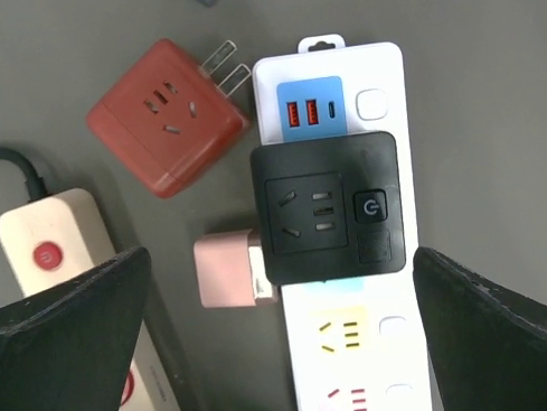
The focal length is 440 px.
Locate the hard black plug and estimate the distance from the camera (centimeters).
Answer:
(324, 206), 17.7 centimeters

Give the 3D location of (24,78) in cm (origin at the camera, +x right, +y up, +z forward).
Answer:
(-14.8, 7.5, 26.3)

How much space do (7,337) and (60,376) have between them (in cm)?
2.1

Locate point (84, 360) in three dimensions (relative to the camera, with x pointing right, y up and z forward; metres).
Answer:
(-0.044, -0.036, 0.104)

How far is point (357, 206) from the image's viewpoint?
0.579ft

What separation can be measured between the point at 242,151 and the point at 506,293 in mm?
186

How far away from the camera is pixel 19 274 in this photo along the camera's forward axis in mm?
254

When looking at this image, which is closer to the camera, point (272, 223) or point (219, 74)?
point (272, 223)

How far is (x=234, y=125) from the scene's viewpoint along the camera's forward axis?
8.19 inches

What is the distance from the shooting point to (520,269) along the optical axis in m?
0.269

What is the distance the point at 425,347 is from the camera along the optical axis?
0.249m

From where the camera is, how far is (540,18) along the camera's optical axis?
0.242 meters

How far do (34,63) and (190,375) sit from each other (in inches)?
8.51

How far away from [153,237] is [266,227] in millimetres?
119

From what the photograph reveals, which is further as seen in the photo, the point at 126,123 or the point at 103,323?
the point at 126,123

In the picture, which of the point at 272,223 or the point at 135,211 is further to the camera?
the point at 135,211

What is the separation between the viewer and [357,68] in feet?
0.731

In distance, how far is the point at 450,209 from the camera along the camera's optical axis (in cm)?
26.4
